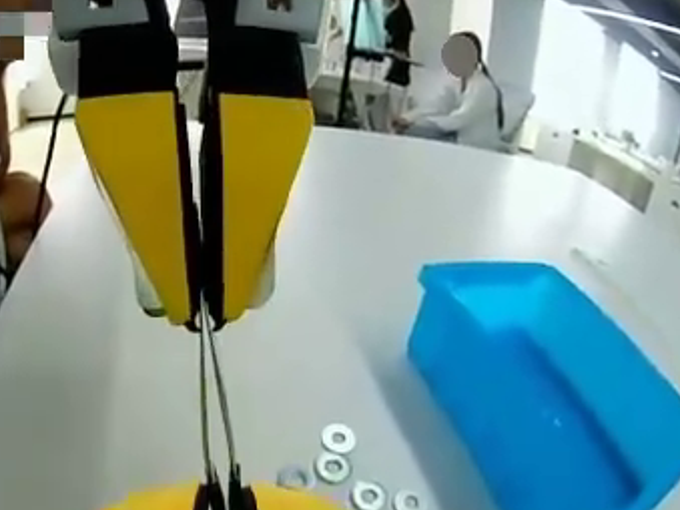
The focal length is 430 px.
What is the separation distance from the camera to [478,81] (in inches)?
82.78

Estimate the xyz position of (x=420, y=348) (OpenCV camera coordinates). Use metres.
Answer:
(0.046, 0.050, 0.230)

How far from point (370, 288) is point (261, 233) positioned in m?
0.223

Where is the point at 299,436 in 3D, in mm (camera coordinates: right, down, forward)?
(-15, 80, 176)

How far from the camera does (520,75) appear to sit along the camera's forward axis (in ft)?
12.585

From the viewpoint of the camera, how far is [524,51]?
374.3 cm

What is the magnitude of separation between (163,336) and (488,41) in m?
4.280

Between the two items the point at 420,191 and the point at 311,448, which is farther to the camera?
the point at 420,191

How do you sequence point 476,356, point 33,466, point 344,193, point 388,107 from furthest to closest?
point 388,107 > point 344,193 > point 476,356 > point 33,466

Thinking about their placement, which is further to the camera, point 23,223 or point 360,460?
point 23,223

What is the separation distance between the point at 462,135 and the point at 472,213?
185.4cm

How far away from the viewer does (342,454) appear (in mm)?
172

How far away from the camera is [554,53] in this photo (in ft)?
12.803

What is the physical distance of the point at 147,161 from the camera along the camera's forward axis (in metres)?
0.073

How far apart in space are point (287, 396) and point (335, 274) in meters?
0.125

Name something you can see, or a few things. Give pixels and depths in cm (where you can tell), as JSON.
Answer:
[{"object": "tweezers", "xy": [215, 392]}, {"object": "washers", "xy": [329, 466], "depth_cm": 16.6}]

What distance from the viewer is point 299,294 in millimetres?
276

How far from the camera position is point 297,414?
0.187 metres
